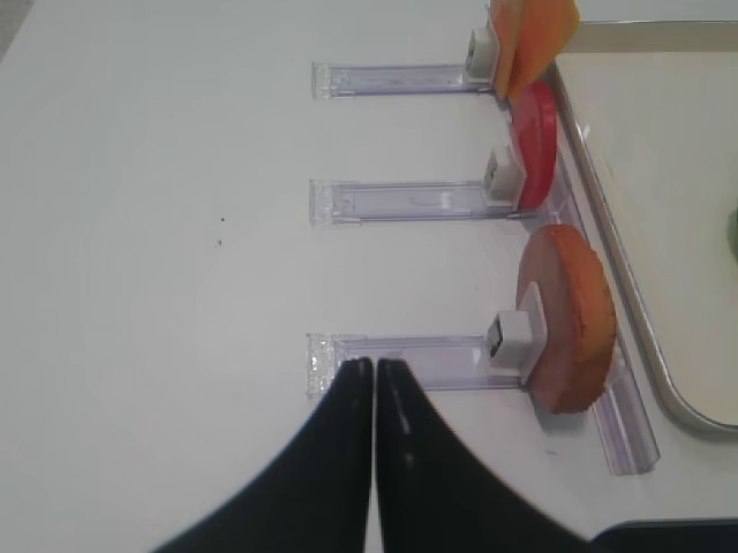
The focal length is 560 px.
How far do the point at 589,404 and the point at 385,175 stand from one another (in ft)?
0.678

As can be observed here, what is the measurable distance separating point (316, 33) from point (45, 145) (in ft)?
0.761

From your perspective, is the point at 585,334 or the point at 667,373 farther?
the point at 667,373

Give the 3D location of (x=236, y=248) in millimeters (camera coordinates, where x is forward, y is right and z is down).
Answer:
(359, -85, -1)

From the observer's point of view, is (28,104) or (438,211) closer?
(438,211)

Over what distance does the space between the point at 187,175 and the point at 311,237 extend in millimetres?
107

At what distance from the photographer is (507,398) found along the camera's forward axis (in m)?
0.297

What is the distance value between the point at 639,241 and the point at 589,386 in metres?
0.142

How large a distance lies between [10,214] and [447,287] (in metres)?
0.292

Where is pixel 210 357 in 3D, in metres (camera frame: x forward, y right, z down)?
(0.315, -0.089, 0.060)

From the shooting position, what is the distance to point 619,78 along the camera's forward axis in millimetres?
438

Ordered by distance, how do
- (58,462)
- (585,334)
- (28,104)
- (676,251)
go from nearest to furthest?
(585,334)
(58,462)
(676,251)
(28,104)

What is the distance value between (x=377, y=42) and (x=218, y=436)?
34.6 centimetres

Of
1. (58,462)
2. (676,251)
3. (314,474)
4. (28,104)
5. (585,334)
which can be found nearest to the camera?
(314,474)

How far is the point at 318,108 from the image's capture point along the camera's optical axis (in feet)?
1.429

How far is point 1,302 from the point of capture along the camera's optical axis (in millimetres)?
340

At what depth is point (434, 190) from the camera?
384 millimetres

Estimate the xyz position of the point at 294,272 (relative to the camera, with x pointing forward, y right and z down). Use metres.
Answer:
(0.348, -0.047, 0.014)

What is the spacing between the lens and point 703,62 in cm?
44.7

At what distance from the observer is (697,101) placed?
0.419 meters

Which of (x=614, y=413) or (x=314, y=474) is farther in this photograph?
(x=614, y=413)

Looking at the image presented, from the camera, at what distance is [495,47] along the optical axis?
41.8 centimetres

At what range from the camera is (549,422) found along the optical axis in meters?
0.288
